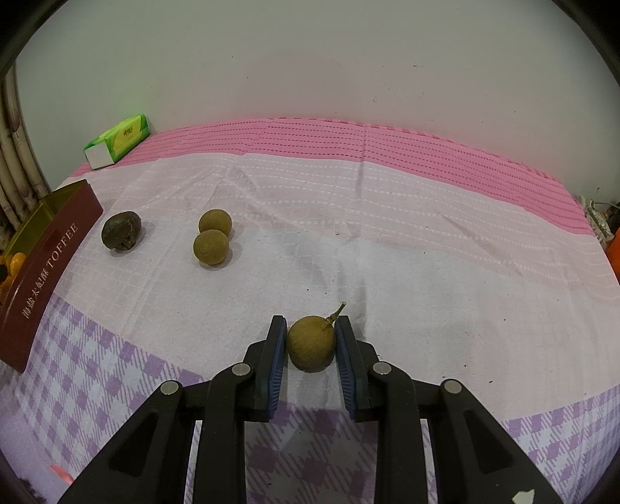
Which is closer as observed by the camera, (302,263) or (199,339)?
(199,339)

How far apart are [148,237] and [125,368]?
118 millimetres

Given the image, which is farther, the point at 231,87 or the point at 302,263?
the point at 231,87

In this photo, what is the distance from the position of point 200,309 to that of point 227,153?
0.223 m

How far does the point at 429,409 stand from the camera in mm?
62

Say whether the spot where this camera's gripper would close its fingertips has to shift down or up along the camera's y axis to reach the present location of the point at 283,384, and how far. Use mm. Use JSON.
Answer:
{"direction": "down", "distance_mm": 25}

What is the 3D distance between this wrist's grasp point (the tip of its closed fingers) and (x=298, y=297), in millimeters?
20

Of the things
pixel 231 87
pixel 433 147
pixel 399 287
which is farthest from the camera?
pixel 231 87

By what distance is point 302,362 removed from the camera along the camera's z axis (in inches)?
4.16

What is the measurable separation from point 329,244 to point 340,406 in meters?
0.106

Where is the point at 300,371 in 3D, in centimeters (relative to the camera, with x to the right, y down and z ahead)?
(-0.4, 5.5, 11.2)

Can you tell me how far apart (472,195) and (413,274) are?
0.521ft

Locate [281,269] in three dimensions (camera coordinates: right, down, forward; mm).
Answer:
(-17, 4, 154)

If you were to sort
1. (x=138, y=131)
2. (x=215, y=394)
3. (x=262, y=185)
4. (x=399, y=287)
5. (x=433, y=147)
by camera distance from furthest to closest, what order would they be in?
(x=138, y=131) > (x=433, y=147) > (x=262, y=185) > (x=399, y=287) > (x=215, y=394)

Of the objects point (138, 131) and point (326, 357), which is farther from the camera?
point (138, 131)

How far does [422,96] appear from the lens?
0.277 meters

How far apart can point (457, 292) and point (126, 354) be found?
223 mm

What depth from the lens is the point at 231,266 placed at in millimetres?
156

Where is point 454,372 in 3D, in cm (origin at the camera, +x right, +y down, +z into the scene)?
(8.2, 6.1, 10.5)

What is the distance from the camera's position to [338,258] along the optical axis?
0.521 ft

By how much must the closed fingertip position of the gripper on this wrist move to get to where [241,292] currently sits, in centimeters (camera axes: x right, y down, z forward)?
(-4.3, -1.8, 1.4)

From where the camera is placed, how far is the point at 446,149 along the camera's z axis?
0.288 meters

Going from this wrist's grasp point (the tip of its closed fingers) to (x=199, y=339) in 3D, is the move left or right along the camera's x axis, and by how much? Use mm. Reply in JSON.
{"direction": "left", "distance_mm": 64}

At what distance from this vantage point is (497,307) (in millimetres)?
129

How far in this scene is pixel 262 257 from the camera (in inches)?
6.34

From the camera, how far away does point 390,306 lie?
5.31 inches

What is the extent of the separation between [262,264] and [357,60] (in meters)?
0.342
